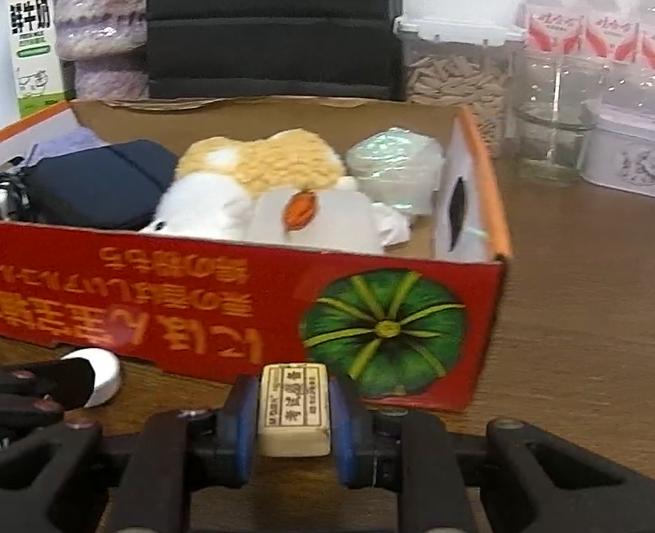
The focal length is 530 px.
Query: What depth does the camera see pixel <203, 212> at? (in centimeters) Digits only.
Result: 25.9
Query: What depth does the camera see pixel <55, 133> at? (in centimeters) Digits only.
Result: 38.5
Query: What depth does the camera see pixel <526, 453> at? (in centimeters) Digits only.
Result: 7.9
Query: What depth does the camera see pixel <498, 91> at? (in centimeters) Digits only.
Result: 45.3
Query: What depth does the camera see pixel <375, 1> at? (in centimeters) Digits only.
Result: 42.9
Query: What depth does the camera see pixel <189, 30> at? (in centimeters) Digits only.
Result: 48.6
